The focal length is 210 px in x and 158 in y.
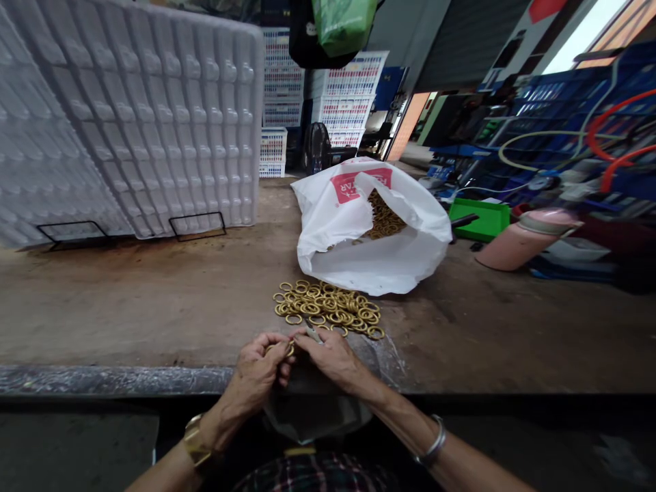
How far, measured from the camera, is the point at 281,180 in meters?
1.118

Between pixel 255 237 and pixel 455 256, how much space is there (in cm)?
54.8

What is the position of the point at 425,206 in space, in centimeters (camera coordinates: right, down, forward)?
(20.6, -11.7, 55.8)

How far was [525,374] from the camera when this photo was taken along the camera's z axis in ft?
1.368

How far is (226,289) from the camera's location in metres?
0.428

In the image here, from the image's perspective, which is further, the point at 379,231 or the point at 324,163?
the point at 324,163

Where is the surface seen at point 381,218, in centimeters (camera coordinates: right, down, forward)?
(16.5, -12.2, 78.8)

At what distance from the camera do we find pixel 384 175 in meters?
0.608

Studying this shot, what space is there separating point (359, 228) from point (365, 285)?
6.41 inches

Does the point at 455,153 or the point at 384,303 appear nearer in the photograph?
the point at 384,303

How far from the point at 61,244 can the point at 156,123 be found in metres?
0.557

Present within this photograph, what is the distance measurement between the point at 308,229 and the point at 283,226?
0.617 ft

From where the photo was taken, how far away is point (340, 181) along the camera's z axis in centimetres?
59.8

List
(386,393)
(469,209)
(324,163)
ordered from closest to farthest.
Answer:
1. (386,393)
2. (469,209)
3. (324,163)

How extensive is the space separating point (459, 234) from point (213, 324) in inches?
30.63

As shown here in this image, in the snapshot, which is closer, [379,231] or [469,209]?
[379,231]

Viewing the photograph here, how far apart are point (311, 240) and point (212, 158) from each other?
1.159 ft

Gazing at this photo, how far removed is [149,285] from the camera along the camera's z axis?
389 millimetres

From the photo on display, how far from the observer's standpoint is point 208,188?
1.647ft

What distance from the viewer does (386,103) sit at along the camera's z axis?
10.735ft

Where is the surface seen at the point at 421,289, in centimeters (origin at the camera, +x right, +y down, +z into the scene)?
(19.3, 12.9, 55.0)

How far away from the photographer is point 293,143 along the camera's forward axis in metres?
3.332

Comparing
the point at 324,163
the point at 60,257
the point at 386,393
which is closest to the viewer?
the point at 386,393
